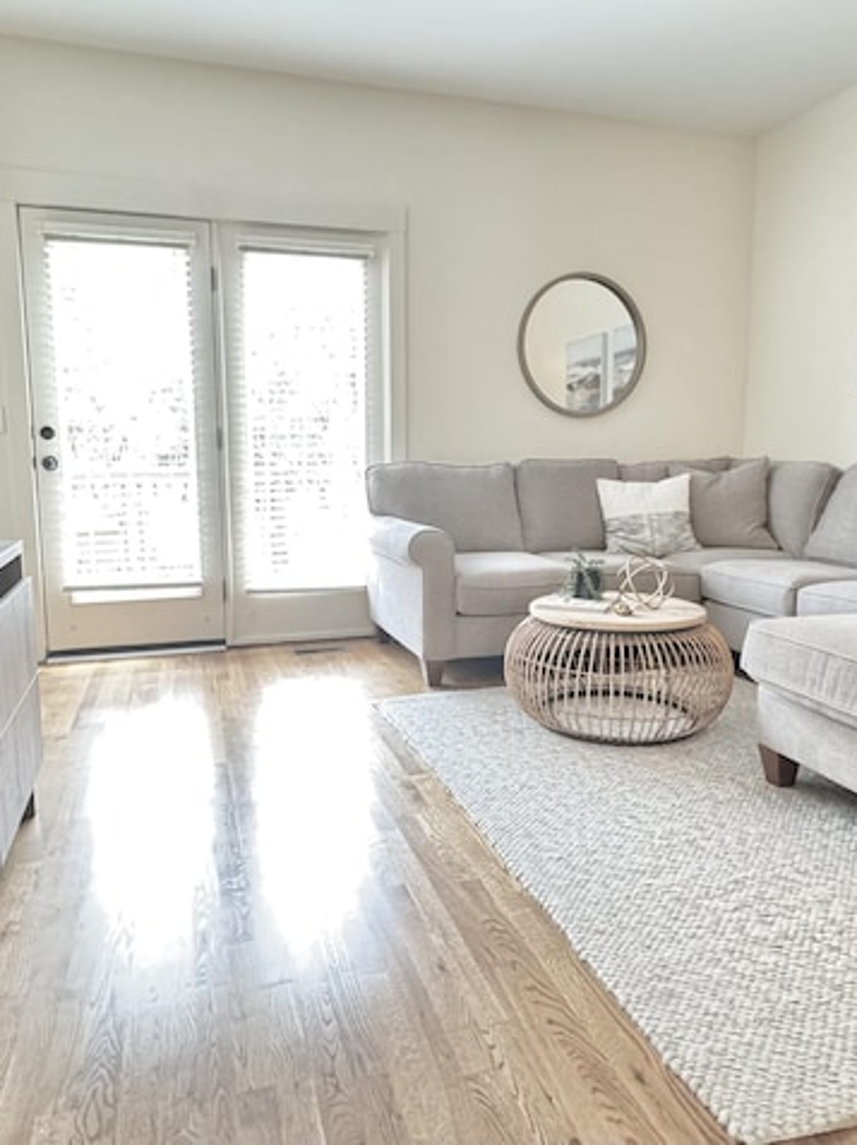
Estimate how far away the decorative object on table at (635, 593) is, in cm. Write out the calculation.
Endpoints: (637, 556), (637, 615)
True span ≈ 21.0 cm
Span in pixels = 615 − 556 = 59 px
Focal length ≈ 850 px
Distance from the camera = focal length × true span ÷ span in pixels = 850 × 21.0 ÷ 59 = 302.5 cm
